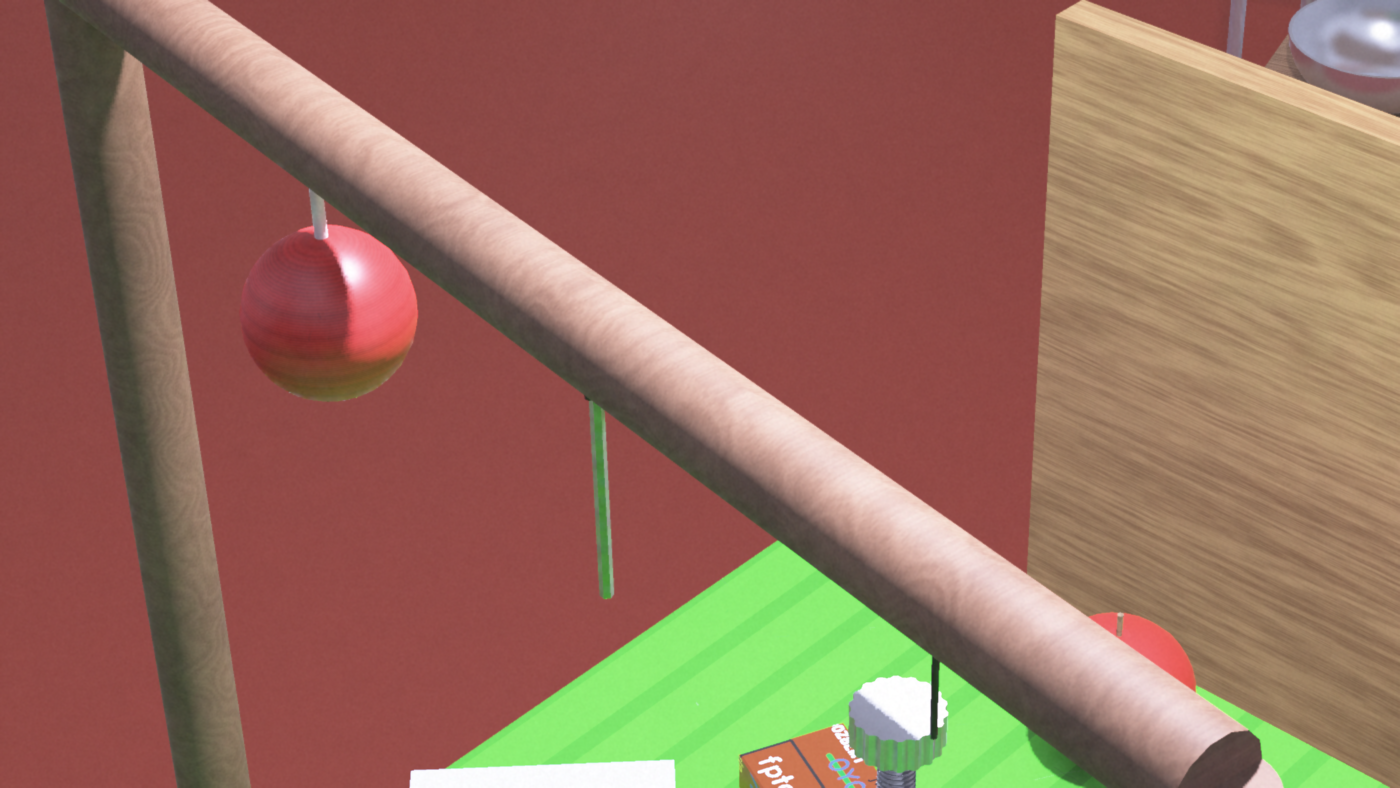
How far off is the spot at [795, 732] from whoever took this picture? In metres, please. Digits only.
1.18
Who is nearer to the camera, the ball at pixel [328, 314] or the spot at [1386, 617]?
ball at pixel [328, 314]
What distance is the spot at [598, 278] from the camera at? In metres, please. Digits only.
0.61
